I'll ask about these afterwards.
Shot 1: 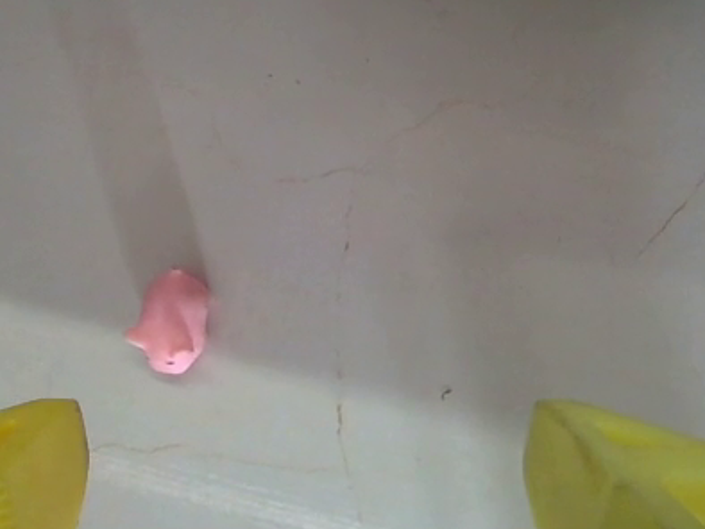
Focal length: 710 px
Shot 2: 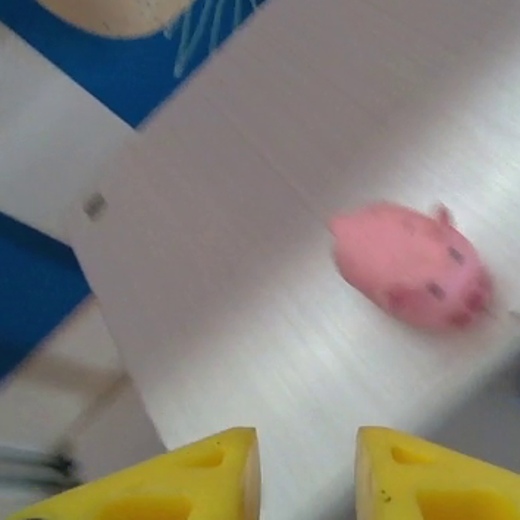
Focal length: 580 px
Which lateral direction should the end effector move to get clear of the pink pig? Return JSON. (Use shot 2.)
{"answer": "left"}
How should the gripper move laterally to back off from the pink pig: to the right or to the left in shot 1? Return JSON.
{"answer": "right"}
